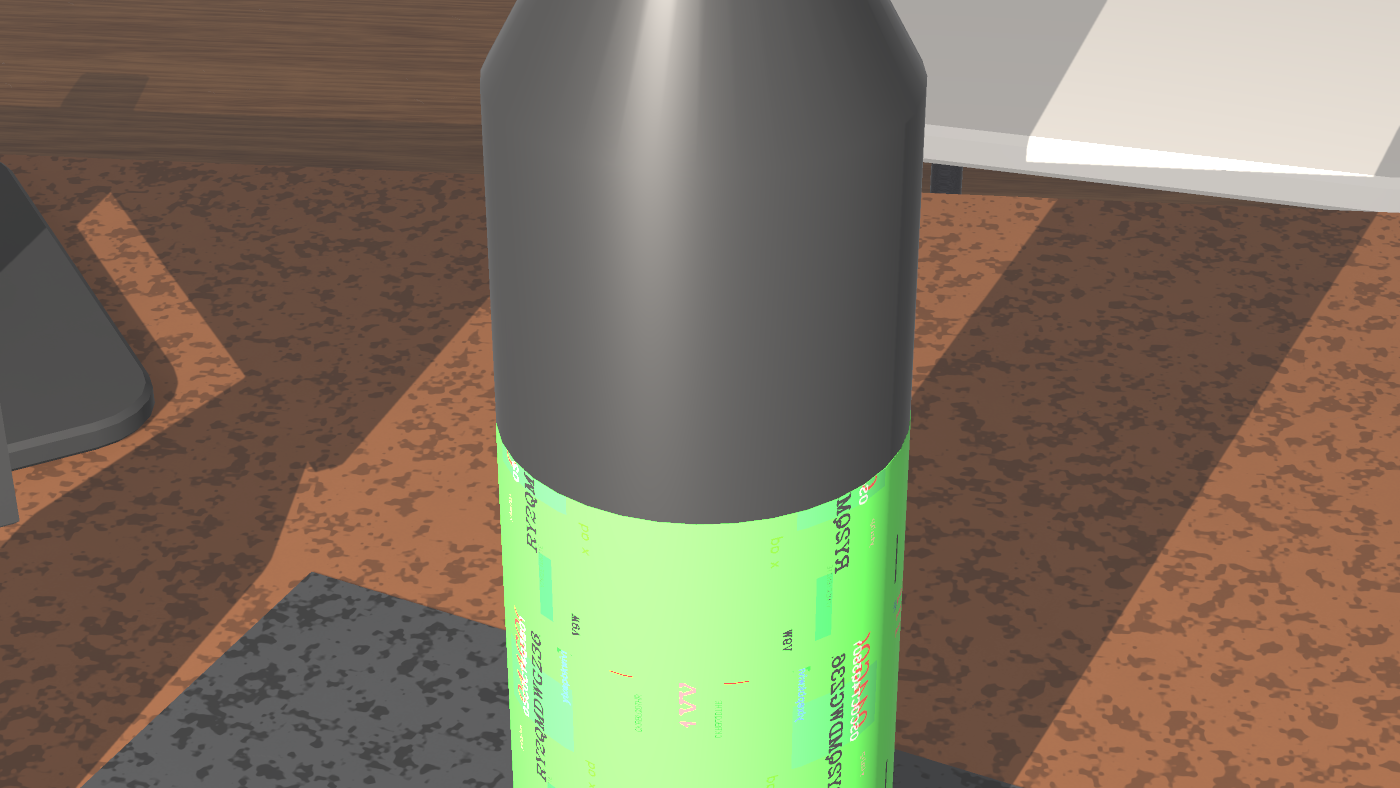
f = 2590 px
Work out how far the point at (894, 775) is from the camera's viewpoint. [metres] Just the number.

0.687

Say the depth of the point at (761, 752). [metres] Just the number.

0.545

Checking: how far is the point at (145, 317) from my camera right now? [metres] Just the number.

0.897

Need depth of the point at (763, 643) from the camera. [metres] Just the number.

0.530

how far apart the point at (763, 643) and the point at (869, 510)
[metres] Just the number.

0.035

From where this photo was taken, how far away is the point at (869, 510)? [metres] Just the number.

0.530

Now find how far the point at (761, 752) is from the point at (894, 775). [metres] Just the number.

0.149

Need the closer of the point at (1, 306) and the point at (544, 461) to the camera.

point at (544, 461)

